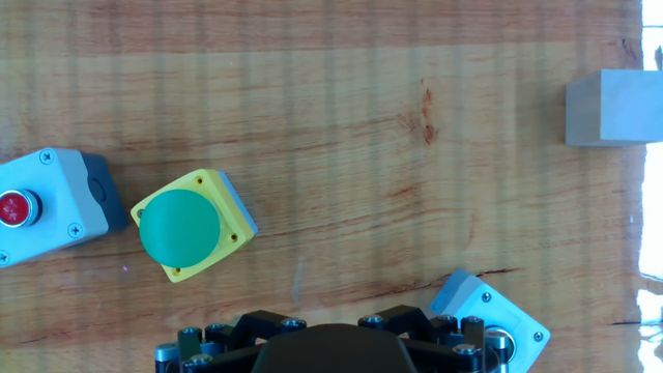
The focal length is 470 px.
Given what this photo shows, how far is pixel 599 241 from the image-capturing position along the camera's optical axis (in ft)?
1.483

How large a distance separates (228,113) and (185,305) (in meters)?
0.187

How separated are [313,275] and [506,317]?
0.175 m

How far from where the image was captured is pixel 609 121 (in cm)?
38.8

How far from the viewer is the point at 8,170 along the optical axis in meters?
0.356

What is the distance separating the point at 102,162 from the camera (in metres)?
0.434

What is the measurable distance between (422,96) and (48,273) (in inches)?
15.44

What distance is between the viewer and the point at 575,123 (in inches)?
16.92

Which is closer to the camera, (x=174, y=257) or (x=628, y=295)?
(x=174, y=257)

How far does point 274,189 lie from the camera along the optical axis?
1.465ft

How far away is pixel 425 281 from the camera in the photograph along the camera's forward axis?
17.72 inches

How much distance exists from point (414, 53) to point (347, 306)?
250mm

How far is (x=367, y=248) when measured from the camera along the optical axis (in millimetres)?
449

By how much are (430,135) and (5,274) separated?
0.425 meters

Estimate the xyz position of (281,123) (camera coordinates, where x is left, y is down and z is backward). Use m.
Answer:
(0.052, -0.066, -0.445)

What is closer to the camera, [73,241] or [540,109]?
[73,241]

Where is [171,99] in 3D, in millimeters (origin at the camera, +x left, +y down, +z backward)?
(155, -88, -443)

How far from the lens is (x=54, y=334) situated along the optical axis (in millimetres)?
445

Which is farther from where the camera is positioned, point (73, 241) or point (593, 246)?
point (593, 246)

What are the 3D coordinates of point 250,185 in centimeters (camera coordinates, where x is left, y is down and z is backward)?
(8.2, -0.7, -44.6)
